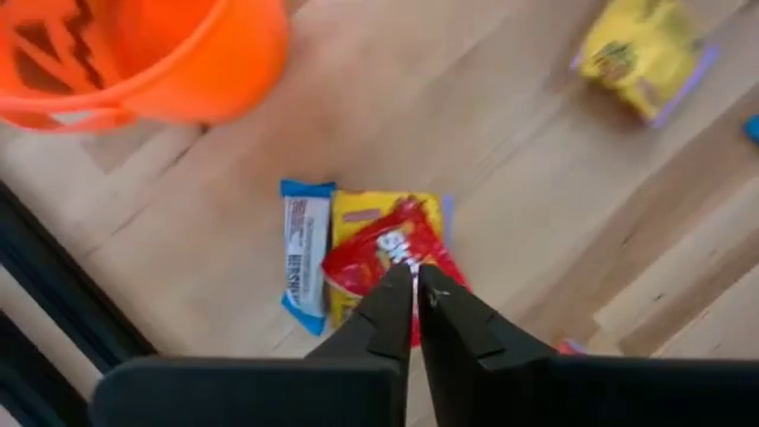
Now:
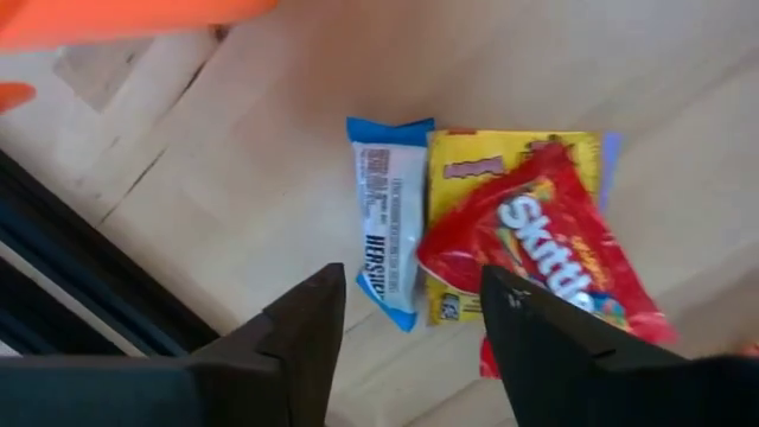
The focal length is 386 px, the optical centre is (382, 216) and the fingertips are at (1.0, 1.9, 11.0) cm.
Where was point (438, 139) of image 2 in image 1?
[338, 195]
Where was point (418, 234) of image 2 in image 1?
[323, 258]
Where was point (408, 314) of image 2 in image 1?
[318, 320]
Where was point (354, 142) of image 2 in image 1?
[285, 196]
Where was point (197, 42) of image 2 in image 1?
[189, 133]
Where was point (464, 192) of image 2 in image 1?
[355, 230]
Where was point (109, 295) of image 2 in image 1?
[85, 316]
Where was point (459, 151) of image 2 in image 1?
[352, 203]
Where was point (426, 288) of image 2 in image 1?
[330, 299]
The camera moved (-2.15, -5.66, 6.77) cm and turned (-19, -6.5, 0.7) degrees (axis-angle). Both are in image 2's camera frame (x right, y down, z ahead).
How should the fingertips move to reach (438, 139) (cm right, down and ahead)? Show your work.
In image 1: (338, 195)
Lens distortion: small
Corrected for the turn = (338, 195) rotated by (19, 6.5, -0.7) degrees = (380, 60)
Parallax in y = 60 - 139 = -79 px
Pixels from centre = 60 - 216 = -156 px
Depth = (focal length * move down - pixels from centre * move ahead) / parallax = (386 * (-5.66) - (-156) * 6.77) / (-79) = (-2184.76 - (-1056.12)) / (-79) = -1128.64 / (-79) = 14.3 cm
Right of the camera = (x - centre x) * depth / focal length = (438 - 382) * 14.3 / 386 = 2.1 cm
Down from the camera = (y - centre y) * depth / focal length = (139 - 216) * 14.3 / 386 = -2.9 cm
Offset = (right, down, depth) - fingertips = (2.1, -2.9, 14.3) - (1.0, 1.9, 11.0) = (1.1, -4.8, 3.3) cm
If I closed now, would that point be between the fingertips? no
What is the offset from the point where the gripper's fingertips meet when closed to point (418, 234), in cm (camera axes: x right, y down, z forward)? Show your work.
In image 1: (323, 258)
Lens distortion: small
Corrected for the turn = (323, 258) rotated by (19, 6.5, -0.7) degrees = (367, 129)
Parallax in y = 129 - 234 = -105 px
Pixels from centre = 129 - 216 = -87 px
Depth = (focal length * move down - pixels from centre * move ahead) / parallax = (386 * (-5.66) - (-87) * 6.77) / (-105) = (-2184.76 - (-588.99)) / (-105) = -1595.77 / (-105) = 15.2 cm
Right of the camera = (x - centre x) * depth / focal length = (418 - 382) * 15.2 / 386 = 1.4 cm
Down from the camera = (y - centre y) * depth / focal length = (234 - 216) * 15.2 / 386 = 0.7 cm
Offset = (right, down, depth) - fingertips = (1.4, 0.7, 15.2) - (1.0, 1.9, 11.0) = (0.4, -1.2, 4.2) cm
If I closed now, would that point be between the fingertips? no
